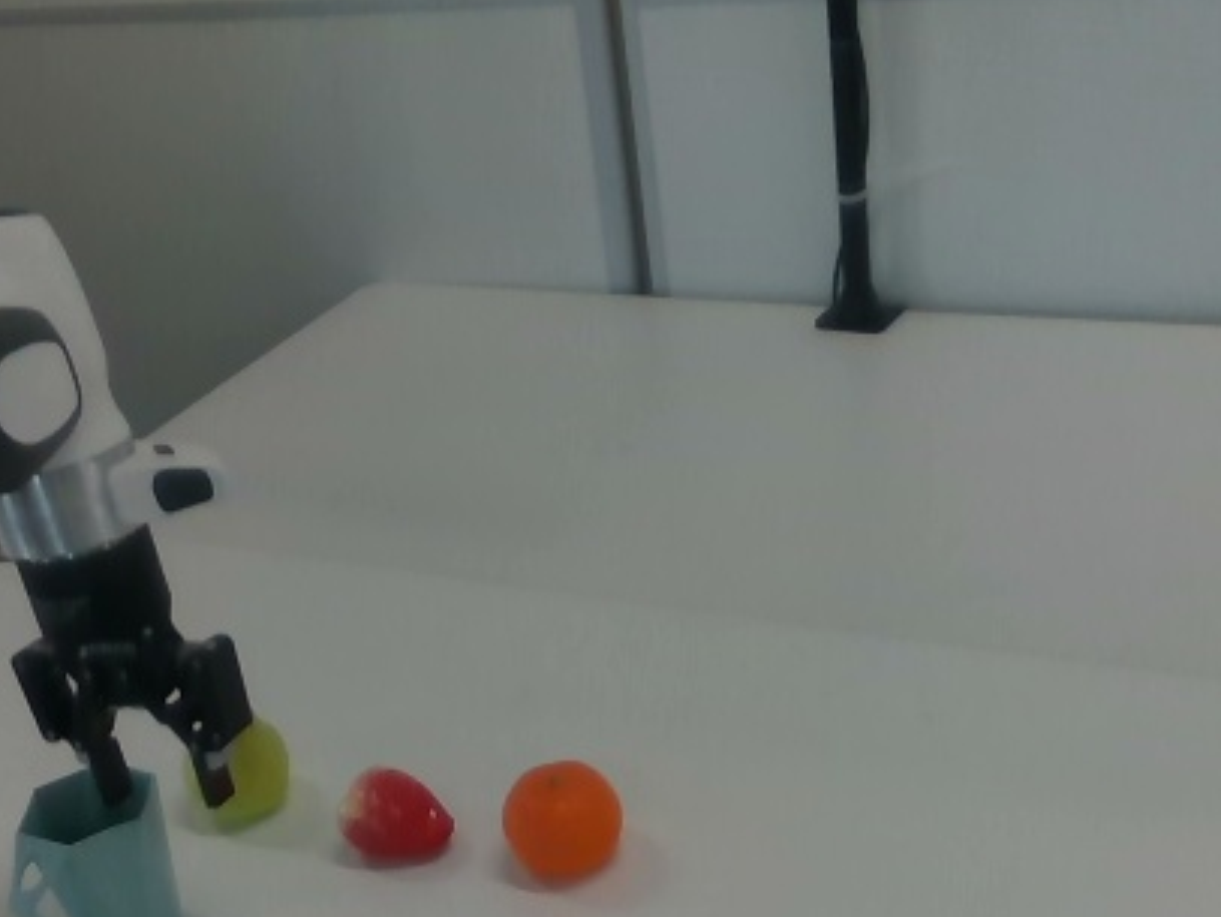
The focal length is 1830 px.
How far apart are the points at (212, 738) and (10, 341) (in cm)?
25.9
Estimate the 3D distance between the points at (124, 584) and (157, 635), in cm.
3.7
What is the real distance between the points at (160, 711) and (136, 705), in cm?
2.2
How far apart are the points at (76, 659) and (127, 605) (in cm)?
6.7
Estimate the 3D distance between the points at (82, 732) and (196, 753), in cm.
8.0
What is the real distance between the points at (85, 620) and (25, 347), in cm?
17.2
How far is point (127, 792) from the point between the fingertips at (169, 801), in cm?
3.5
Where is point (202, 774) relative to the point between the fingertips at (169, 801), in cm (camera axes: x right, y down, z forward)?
2.8, -1.8, -3.6
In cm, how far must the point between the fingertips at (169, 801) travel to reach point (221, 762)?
5.4
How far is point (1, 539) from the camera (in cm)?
99.3
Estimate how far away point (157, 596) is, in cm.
102.9
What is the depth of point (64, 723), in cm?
109.5
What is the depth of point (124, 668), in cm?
103.4
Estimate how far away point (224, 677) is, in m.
1.04
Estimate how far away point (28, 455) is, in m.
0.90
